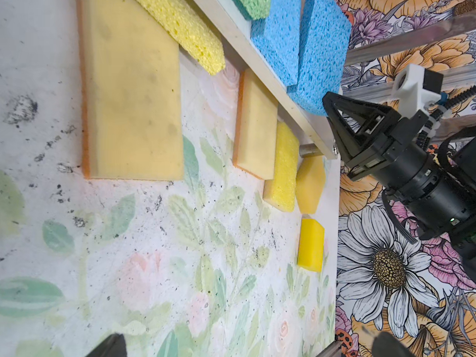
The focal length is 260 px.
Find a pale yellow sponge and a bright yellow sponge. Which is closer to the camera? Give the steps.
Pale yellow sponge: pixel (310, 176), depth ~ 48.0 cm
Bright yellow sponge: pixel (279, 191), depth ~ 37.7 cm
Depths: 37.7 < 48.0
Closer: bright yellow sponge
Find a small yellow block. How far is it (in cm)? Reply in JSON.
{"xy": [313, 231], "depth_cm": 49.0}
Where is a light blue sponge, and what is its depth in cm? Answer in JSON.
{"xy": [274, 34], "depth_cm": 23.4}
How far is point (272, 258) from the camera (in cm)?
39.3
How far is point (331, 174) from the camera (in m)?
0.701
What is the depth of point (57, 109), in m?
0.157
